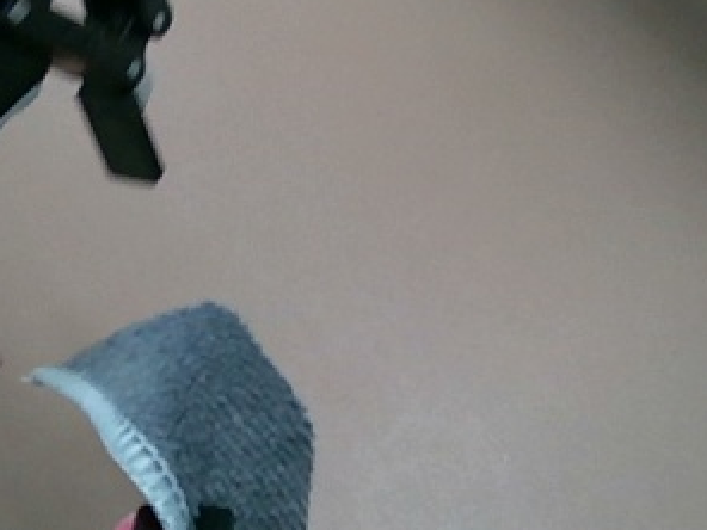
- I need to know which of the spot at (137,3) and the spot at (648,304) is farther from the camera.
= spot at (648,304)
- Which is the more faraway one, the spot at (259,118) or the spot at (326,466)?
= spot at (259,118)
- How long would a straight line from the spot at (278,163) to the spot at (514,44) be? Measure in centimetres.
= 18.6
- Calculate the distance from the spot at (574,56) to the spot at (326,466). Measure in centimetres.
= 32.8
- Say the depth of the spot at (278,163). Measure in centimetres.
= 60.3
